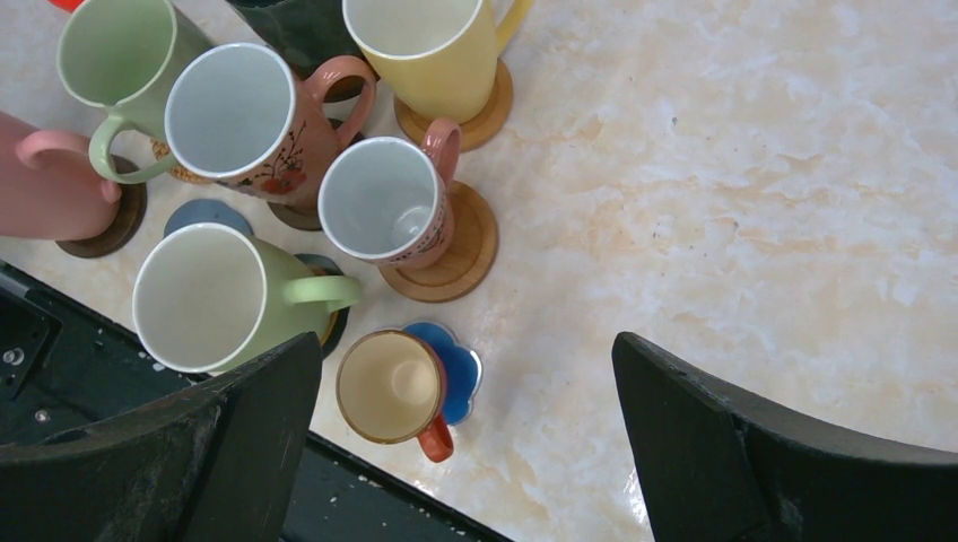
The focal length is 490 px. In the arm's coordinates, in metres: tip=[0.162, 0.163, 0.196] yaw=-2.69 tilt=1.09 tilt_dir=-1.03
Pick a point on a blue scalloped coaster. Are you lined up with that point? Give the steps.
Blue scalloped coaster: at (461, 364)
Where the gripper would land if it went straight down: (516, 362)
Error right in the image ≈ -0.038 m
Error up in the image ≈ -0.002 m
Image right, in the arm's axes = (cos(yaw), sin(yaw)) = (cos(-2.69), sin(-2.69)) = (-0.900, -0.436)
Image up, in the arm's axes = (-sin(yaw), cos(yaw)) = (0.436, -0.900)
Move = error right · image right + error up · image up = -0.038 · (-0.900, -0.436) + (-0.002) · (0.436, -0.900) = (0.033, 0.018) m
New position = tip + move = (0.162, 0.163) + (0.033, 0.018) = (0.195, 0.181) m
Length of the move = √(0.033² + 0.018²) = 0.038 m
Lined up (within 0.02 m)? 0.038 ≥ 0.02, so no
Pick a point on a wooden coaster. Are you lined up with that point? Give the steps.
Wooden coaster: at (466, 252)
Where the gripper would land if it went straight down: (516, 362)
Error right in the image ≈ -0.033 m
Error up in the image ≈ 0.075 m
Image right, in the arm's axes = (cos(yaw), sin(yaw)) = (cos(-2.69), sin(-2.69)) = (-0.900, -0.436)
Image up, in the arm's axes = (-sin(yaw), cos(yaw)) = (0.436, -0.900)
Move = error right · image right + error up · image up = -0.033 · (-0.900, -0.436) + 0.075 · (0.436, -0.900) = (0.062, -0.053) m
New position = tip + move = (0.162, 0.163) + (0.062, -0.053) = (0.224, 0.110) m
Length of the move = √(0.062² + (-0.053)²) = 0.082 m
Lined up (within 0.02 m)? 0.082 ≥ 0.02, so no
